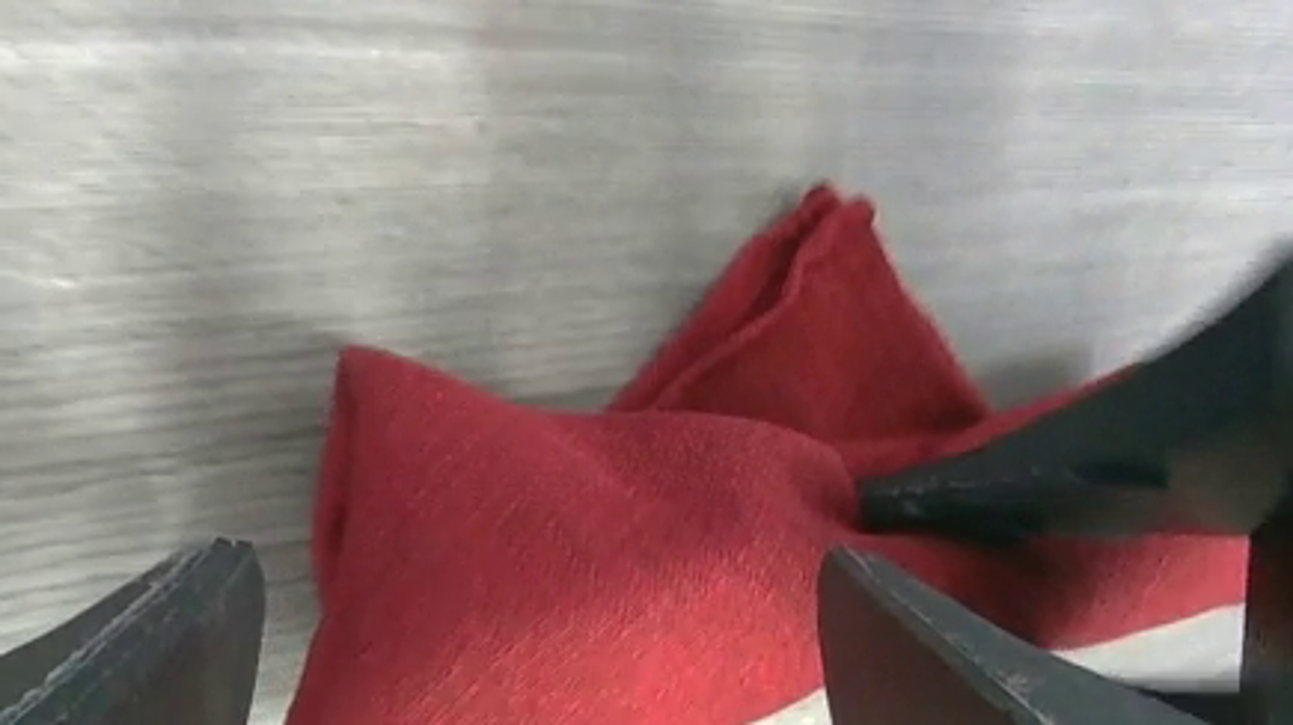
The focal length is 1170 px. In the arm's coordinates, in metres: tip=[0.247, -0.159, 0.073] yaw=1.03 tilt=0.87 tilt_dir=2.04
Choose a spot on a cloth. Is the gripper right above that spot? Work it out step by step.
Cloth: pixel (566, 598)
Where the gripper would land: (460, 539)
Offset right in the picture ≈ 0.014 m
Offset up in the picture ≈ -0.009 m
Picture right, in the arm's axes = (cos(yaw), sin(yaw)) = (cos(1.03), sin(1.03)) = (0.515, 0.857)
Picture up, in the arm's axes = (-sin(yaw), cos(yaw)) = (-0.857, 0.515)
Move = offset right · picture right + offset up · picture up = 0.014 · (0.515, 0.857) + (-0.009) · (-0.857, 0.515) = (0.015, 0.007) m
New position = tip + move = (0.247, -0.159) + (0.015, 0.007) = (0.262, -0.152) m
Length of the move = √(0.015² + 0.007²) = 0.017 m
Lined up (within 0.02 m)? 0.017 < 0.02, so yes
